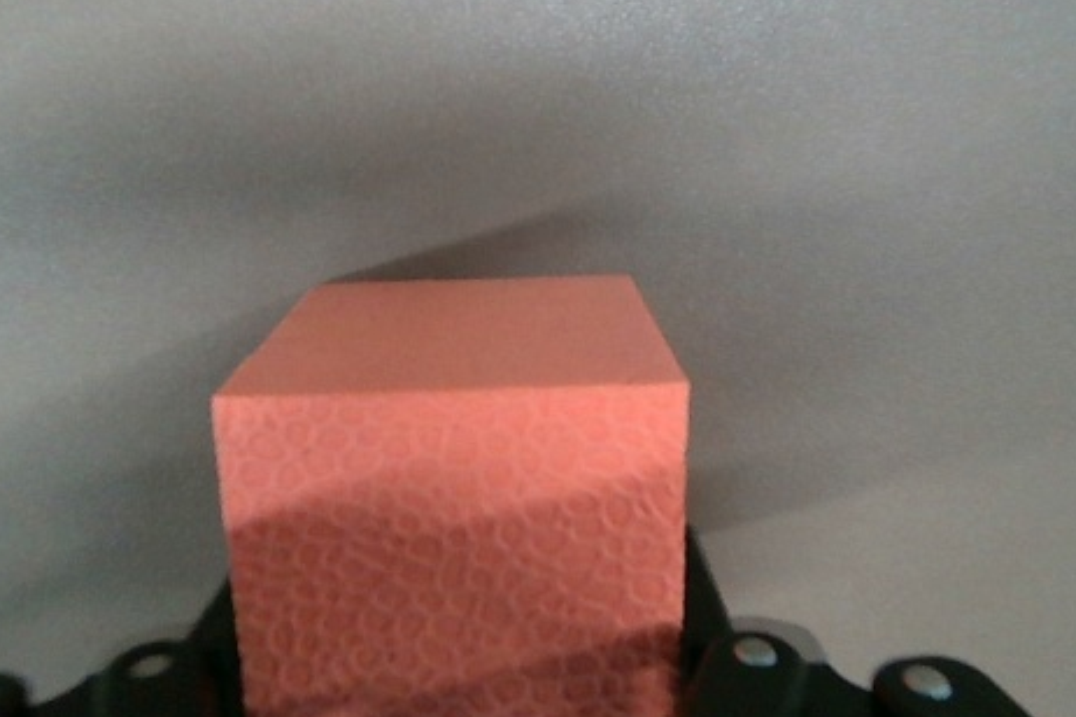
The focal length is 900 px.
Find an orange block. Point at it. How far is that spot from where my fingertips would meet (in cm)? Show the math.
Where the fingertips would meet: pixel (476, 559), depth ≈ 16.4 cm
Orange block: pixel (450, 455), depth ≈ 11.3 cm
Forward = object depth − fingertip depth = 11.3 − 16.4 = -5.1 cm
Right of the fingertips ≈ 0.0 cm
Down from the fingertips ≈ -3.2 cm
Total distance = √(forward² + right² + down²) = √((-5.1)² + 0.0² + (-3.2)²) = 6.0 cm
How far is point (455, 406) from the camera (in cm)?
11.2
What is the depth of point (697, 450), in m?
0.178
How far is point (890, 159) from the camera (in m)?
0.170
